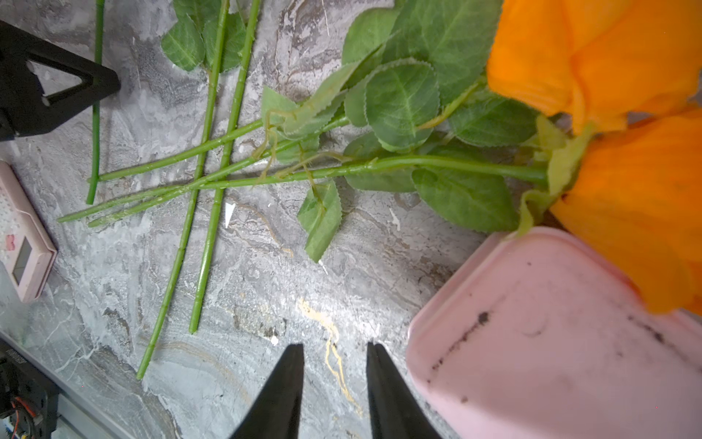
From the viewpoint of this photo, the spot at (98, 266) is 10 inches away.
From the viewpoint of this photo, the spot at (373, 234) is 6 inches away.
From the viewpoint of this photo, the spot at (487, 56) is 3 inches away.
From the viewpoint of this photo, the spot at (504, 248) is 4 inches away.
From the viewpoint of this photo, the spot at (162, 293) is 9 inches away.
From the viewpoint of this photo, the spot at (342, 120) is 6 inches away.
